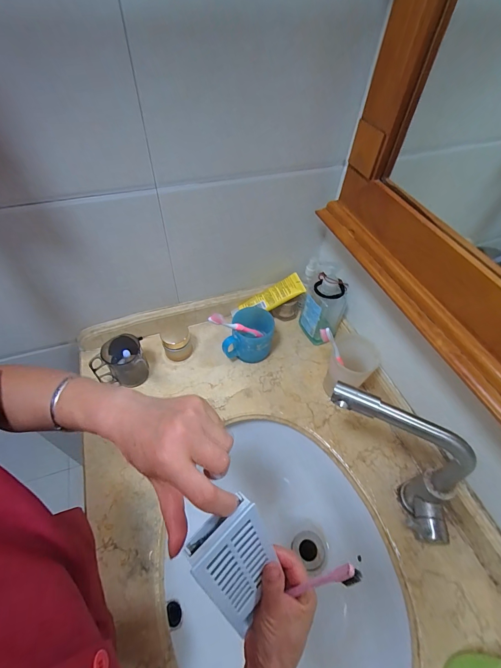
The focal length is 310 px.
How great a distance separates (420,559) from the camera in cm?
47.5

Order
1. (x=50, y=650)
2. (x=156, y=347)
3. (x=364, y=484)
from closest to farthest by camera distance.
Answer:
(x=50, y=650) → (x=364, y=484) → (x=156, y=347)

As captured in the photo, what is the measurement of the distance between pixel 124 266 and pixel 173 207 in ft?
0.47

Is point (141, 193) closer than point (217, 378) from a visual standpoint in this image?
Yes

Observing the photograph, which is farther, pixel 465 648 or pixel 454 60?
pixel 454 60

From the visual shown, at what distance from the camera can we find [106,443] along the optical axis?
1.852ft

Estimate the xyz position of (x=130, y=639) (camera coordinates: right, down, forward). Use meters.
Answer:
(-0.157, 0.399, 0.409)

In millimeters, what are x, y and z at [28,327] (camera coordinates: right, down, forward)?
(-416, -13, 589)

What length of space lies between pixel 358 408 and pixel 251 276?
40.3 centimetres

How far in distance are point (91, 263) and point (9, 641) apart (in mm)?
485

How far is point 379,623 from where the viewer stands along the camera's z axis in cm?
50.4

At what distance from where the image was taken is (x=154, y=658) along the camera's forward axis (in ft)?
1.32

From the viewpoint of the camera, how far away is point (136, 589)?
0.44 m

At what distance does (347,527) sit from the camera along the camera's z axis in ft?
1.99

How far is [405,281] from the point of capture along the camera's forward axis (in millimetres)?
459

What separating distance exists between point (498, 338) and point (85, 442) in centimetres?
64.5

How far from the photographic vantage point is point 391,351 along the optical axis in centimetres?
61.1

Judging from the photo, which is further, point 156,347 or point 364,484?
point 156,347

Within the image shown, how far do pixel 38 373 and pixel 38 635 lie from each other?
8.50 inches

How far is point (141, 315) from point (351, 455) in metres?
0.50

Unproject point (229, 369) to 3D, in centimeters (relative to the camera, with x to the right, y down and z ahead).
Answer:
(-4.4, 7.6, 66.6)

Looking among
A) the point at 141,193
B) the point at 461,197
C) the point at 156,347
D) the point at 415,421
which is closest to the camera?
the point at 415,421

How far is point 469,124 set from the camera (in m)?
0.63
